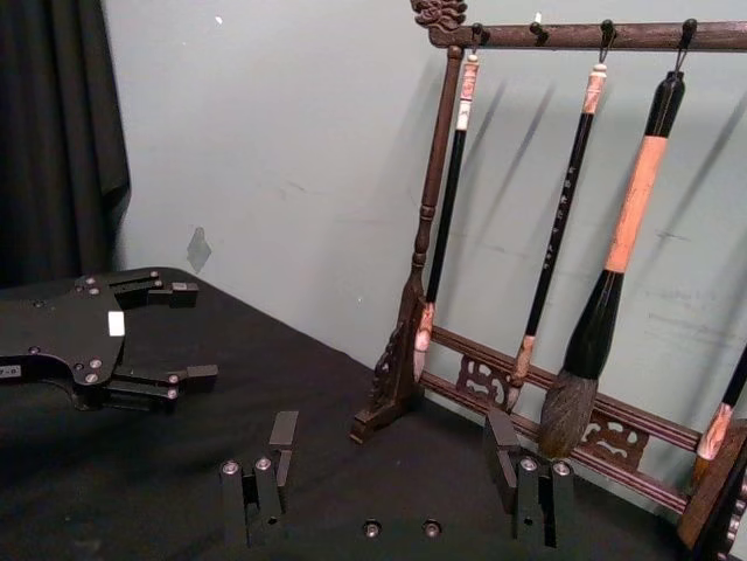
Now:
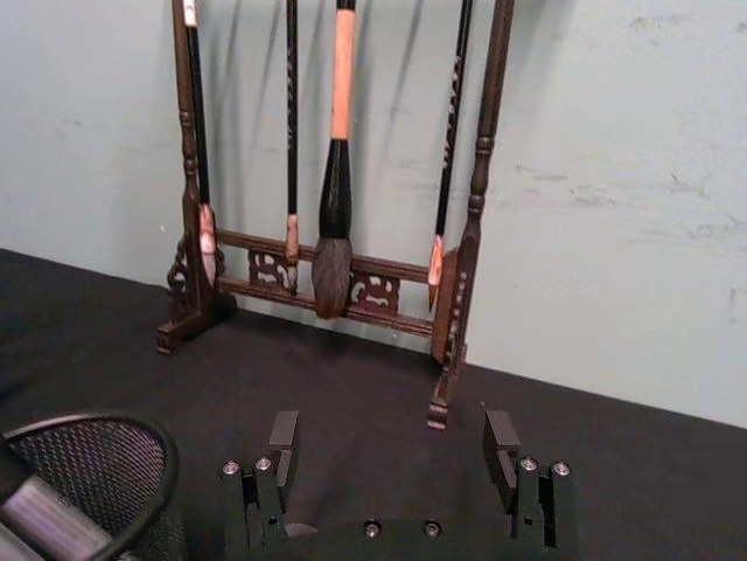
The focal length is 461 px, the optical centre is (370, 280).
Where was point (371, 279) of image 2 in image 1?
[610, 424]
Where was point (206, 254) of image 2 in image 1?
[419, 351]
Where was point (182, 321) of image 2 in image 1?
[378, 411]
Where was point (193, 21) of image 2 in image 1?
[464, 125]
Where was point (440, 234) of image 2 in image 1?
[730, 404]
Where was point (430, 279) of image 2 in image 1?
[701, 451]
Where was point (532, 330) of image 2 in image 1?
out of view
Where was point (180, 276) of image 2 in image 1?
[386, 366]
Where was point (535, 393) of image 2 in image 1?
out of view
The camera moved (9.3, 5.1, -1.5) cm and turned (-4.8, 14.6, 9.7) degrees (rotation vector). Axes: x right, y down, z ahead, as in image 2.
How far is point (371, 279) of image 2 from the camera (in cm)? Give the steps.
Match in image 1: (610, 424)
Lens distortion: small
Without the rotation = (610, 424) rotated by (4.8, -14.6, -9.7) degrees = (488, 343)
Disparity in x = 488 - 371 = 117 px
Pixels from centre = 488 - 370 = 118 px
Depth = (focal length * move right - pixels from centre * move ahead) / disparity = (461 * 9.3 - 118 * (-1.5)) / 117 = (4287.3 - (-177)) / 117 = 4464.3 / 117 = 38.2 cm
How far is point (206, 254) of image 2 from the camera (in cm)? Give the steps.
Match in image 1: (419, 351)
Lens distortion: small
Without the rotation = (419, 351) rotated by (4.8, -14.6, -9.7) degrees = (309, 313)
Disparity in x = 309 - 206 = 103 px
Pixels from centre = 309 - 370 = -61 px
Depth = (focal length * move right - pixels from centre * move ahead) / disparity = (461 * 9.3 - (-61) * (-1.5)) / 103 = (4287.3 - 91.5) / 103 = 4195.8 / 103 = 40.7 cm
